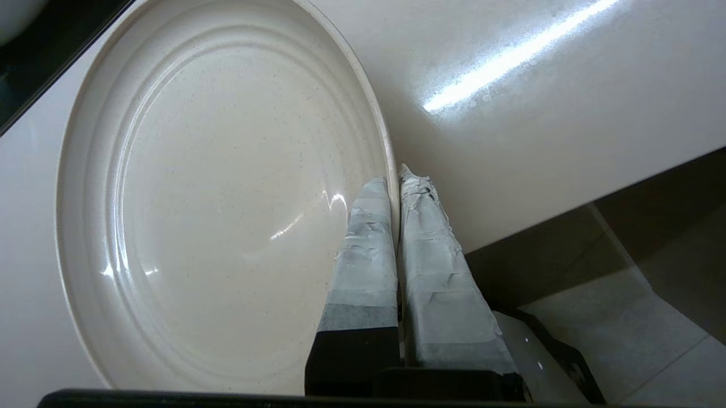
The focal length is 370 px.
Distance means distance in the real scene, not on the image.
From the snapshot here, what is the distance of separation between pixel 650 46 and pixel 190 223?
0.830 feet

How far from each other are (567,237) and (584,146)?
877 millimetres

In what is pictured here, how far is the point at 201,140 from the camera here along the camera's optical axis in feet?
0.65

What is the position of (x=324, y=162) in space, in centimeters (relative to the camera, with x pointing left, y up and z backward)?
(1.9, 2.0, -17.2)

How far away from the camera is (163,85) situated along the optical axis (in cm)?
20.1

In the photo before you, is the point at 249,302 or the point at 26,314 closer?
the point at 249,302

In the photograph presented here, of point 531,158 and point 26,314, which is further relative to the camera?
point 26,314

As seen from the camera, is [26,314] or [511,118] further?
[26,314]

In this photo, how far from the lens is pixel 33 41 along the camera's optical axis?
1.051ft

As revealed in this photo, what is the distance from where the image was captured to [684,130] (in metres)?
0.17

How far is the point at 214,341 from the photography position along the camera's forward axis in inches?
7.70

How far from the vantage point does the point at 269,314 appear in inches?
7.32

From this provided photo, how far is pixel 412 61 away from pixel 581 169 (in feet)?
0.37

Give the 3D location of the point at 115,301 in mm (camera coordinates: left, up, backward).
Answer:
(146, -56, -211)

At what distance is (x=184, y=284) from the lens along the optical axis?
205 mm

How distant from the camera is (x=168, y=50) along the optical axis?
194mm

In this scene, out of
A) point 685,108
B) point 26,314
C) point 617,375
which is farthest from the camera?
point 617,375

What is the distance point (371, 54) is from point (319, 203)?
109 millimetres

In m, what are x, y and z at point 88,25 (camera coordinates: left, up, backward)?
(0.228, 0.147, -0.298)

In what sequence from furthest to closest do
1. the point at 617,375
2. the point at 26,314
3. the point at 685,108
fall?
the point at 617,375 > the point at 26,314 > the point at 685,108

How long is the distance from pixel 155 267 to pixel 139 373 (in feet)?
0.19

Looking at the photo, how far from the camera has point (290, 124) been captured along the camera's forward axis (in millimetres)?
179

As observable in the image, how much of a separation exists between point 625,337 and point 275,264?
1086 millimetres
